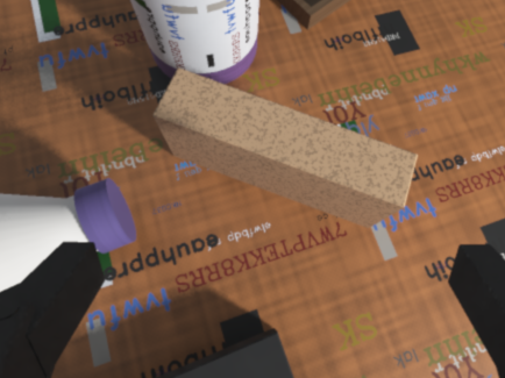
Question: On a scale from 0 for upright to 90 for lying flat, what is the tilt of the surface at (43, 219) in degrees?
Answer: about 62 degrees

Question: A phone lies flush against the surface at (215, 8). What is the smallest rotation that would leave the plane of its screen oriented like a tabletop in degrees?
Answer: about 90 degrees

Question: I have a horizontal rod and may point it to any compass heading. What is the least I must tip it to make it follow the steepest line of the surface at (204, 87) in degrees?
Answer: about 0 degrees

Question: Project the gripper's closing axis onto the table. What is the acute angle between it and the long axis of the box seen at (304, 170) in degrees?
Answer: about 20 degrees

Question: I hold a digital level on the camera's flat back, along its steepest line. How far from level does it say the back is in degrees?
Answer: about 16 degrees

